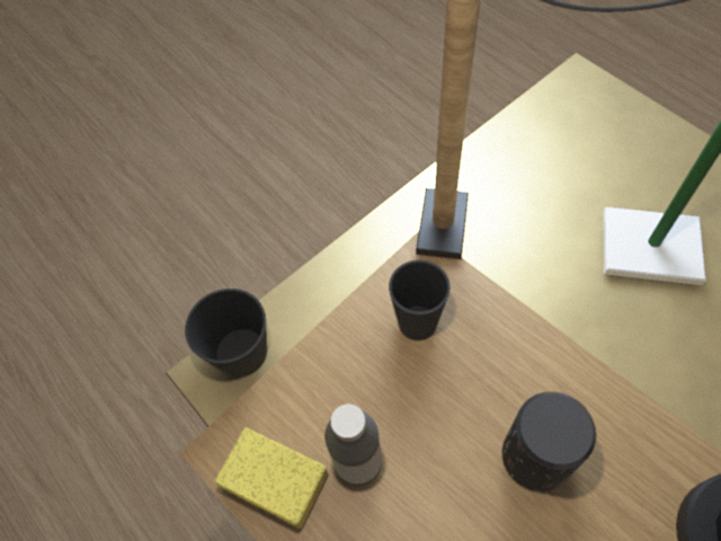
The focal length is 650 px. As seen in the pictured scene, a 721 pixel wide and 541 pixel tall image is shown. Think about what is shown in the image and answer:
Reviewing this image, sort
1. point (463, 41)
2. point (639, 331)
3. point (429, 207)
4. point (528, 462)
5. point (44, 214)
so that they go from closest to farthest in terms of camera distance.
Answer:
point (463, 41) → point (528, 462) → point (639, 331) → point (429, 207) → point (44, 214)

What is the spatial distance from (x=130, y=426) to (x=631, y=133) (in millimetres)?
1287

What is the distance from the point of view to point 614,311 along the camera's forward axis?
781 millimetres

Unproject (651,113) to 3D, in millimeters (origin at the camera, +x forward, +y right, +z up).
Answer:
(929, 416, 225)

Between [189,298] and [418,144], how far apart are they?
808mm

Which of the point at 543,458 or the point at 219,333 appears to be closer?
the point at 543,458

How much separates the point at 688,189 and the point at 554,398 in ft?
0.92

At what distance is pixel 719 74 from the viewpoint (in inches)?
79.85

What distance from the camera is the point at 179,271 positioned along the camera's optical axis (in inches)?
70.46

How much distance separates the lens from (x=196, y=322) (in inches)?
28.88

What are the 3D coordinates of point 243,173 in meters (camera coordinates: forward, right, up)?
(1.946, -0.349, 0.292)

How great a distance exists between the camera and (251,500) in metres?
0.66

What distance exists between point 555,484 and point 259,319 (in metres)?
0.36

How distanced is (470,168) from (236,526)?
3.279ft

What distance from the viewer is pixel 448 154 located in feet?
2.32

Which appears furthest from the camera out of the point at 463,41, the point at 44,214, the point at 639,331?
the point at 44,214

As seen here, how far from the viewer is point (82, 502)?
1497mm

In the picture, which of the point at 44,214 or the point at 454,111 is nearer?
the point at 454,111

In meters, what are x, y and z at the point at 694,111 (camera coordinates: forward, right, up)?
(1.963, 1.009, 0.482)

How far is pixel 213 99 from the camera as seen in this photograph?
2.10 meters

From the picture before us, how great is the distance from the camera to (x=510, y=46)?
2.14 meters

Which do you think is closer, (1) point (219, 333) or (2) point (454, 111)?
(2) point (454, 111)

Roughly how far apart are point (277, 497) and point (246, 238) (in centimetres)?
123.7
